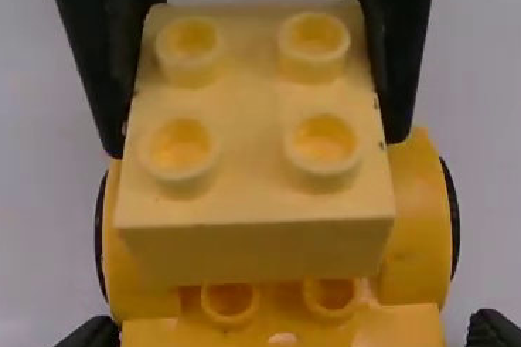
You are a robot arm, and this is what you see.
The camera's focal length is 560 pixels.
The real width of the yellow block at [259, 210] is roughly 3.2 cm.
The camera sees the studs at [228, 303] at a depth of 8.3 cm.
